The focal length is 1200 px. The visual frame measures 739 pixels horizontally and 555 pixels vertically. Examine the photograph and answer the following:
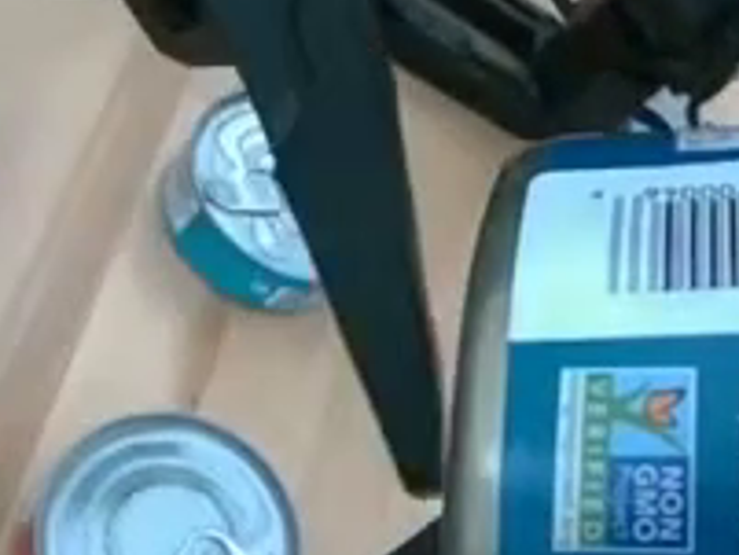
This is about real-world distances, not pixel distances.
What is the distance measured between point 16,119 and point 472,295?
0.414 meters

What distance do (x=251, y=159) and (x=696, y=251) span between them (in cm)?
40.3

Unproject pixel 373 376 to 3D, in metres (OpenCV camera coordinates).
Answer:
(0.001, 0.010, 0.119)

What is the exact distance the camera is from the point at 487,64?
59.2 centimetres

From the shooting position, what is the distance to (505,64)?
0.597m

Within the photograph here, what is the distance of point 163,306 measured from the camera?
1.541ft

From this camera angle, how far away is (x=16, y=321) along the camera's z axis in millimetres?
440

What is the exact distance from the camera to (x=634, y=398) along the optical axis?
3.13 inches

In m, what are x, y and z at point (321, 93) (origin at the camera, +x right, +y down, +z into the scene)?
(-0.004, -0.018, 0.123)

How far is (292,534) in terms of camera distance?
0.415m

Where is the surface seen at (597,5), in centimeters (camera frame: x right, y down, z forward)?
(11.2, -13.2, 57.6)

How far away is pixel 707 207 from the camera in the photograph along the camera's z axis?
0.087 m

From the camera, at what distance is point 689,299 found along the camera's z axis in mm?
82

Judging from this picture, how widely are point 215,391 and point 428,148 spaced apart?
17.6 centimetres

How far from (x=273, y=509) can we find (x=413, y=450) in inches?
12.05

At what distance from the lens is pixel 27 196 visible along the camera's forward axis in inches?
18.29
